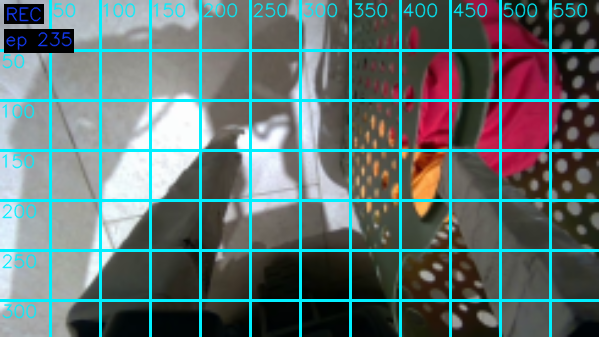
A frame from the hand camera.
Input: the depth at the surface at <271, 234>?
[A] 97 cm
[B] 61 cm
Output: [B] 61 cm
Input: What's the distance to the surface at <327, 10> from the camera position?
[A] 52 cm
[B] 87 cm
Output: [A] 52 cm
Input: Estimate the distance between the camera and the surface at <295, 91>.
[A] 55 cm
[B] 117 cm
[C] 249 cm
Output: [A] 55 cm
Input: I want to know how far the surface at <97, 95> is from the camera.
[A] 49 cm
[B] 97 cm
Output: [A] 49 cm
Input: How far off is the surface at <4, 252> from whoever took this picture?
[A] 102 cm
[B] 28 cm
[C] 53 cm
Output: [C] 53 cm
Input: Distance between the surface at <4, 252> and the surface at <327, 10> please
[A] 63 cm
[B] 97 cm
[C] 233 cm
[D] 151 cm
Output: [A] 63 cm
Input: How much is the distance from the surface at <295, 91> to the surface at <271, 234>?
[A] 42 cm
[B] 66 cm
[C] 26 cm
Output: [C] 26 cm
